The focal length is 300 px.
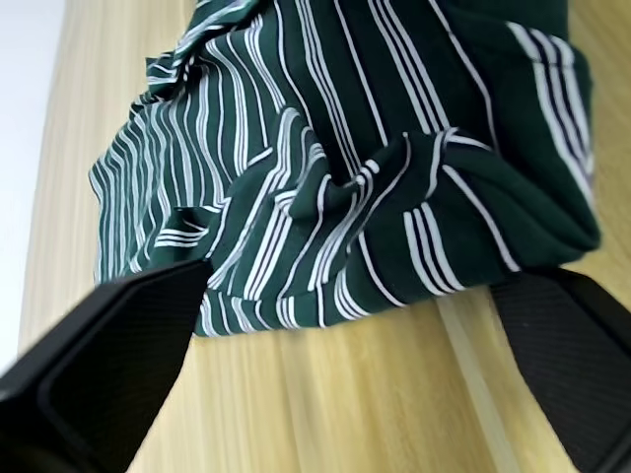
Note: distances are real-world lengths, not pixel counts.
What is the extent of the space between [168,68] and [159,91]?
0.019 meters

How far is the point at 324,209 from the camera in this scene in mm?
110

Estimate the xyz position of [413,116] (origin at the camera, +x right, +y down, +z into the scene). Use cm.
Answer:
(3.7, -5.5, 11.9)

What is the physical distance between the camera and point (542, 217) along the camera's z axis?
0.250 ft

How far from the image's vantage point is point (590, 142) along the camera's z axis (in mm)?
86

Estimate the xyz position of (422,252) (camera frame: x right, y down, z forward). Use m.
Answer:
(0.030, -0.001, 0.088)

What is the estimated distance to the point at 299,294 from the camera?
5.01 inches

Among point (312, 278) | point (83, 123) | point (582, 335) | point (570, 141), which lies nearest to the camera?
point (582, 335)

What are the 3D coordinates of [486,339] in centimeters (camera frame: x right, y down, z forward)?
(5.4, 2.7, 9.7)

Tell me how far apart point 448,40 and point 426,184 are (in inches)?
2.35

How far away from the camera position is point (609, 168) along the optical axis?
3.72 inches

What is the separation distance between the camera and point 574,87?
0.283 ft

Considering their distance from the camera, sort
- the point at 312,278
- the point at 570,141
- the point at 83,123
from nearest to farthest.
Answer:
the point at 570,141 → the point at 312,278 → the point at 83,123

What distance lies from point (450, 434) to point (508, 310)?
0.168ft

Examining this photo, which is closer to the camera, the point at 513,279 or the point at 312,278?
the point at 513,279

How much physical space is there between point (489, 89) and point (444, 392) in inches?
4.04

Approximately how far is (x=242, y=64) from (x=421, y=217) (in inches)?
6.23

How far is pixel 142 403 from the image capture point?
66 millimetres

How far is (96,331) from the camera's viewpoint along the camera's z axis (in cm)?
5.5

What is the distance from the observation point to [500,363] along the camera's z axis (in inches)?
3.73

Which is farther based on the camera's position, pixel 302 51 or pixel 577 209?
pixel 302 51

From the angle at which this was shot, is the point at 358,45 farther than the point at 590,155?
Yes

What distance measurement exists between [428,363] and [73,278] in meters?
0.434
